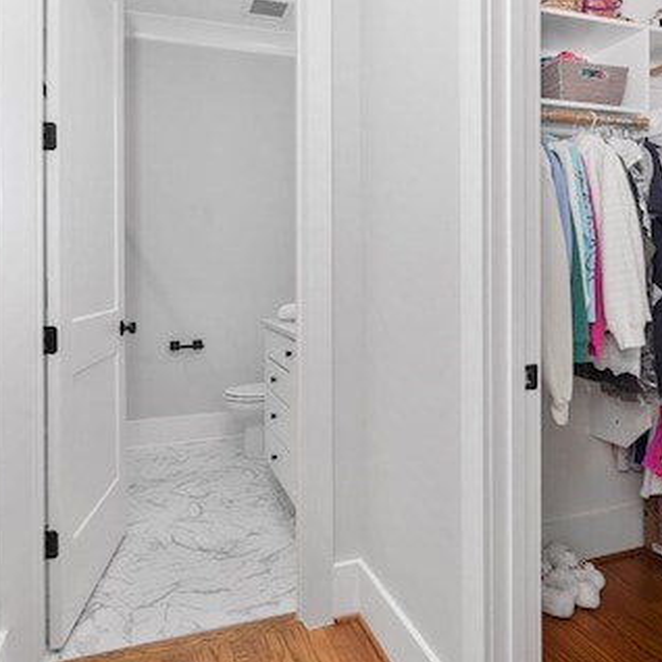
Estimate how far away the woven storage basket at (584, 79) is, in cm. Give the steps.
Opposite edges: (540, 77), (626, 87)
Real span ≈ 27.4 cm
Span in pixels = √((626 − 540)² + (87 − 77)²) = 87 px
Focal length ≈ 570 px
Depth = focal length × real span ÷ span in pixels = 570 × 27.4 ÷ 87 = 179.5 cm
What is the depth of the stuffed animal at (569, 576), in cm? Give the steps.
Opposite edges: (563, 545), (563, 619)
Real span ≈ 24.6 cm
Span in pixels = 619 − 545 = 74 px
Depth = focal length × real span ÷ span in pixels = 570 × 24.6 ÷ 74 = 189.5 cm
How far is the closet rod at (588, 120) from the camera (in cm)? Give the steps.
Opposite edges: (541, 115), (650, 122)
Real span ≈ 35.3 cm
Span in pixels = √((650 − 541)² + (122 − 115)²) = 109 px
Depth = focal length × real span ÷ span in pixels = 570 × 35.3 ÷ 109 = 184.6 cm
